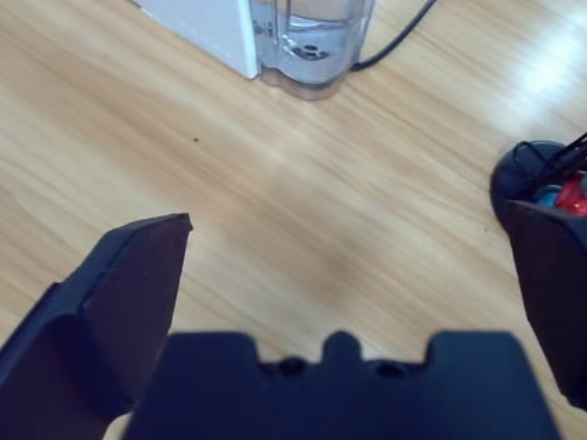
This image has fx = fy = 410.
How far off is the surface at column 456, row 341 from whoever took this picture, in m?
About 0.05 m

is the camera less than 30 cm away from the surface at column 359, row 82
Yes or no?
No

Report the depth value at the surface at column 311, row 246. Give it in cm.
About 34 cm

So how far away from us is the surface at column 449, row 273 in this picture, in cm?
About 33 cm

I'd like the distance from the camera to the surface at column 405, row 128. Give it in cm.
About 37 cm

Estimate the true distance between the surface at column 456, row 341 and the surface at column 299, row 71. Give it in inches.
About 13 in

